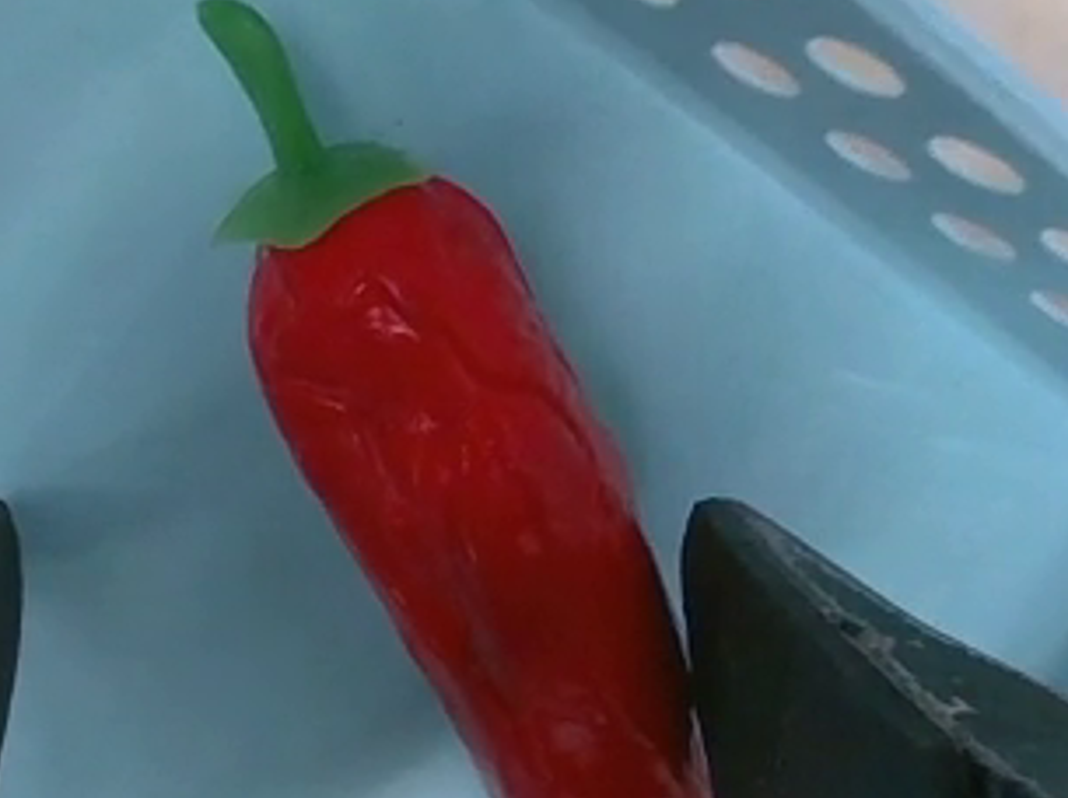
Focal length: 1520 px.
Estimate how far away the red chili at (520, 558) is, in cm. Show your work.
Physical size: about 2.4 cm
Opposite edges: (393, 615), (633, 508)
Apparent size = sqrt((633 - 393)^2 + (615 - 508)^2) = 263 px
Depth = focal length * physical size / apparent size = 1520 * 2.4 / 263 = 13.9 cm
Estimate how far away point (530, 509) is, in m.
0.132
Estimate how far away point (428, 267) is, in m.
0.131
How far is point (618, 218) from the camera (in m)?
0.160
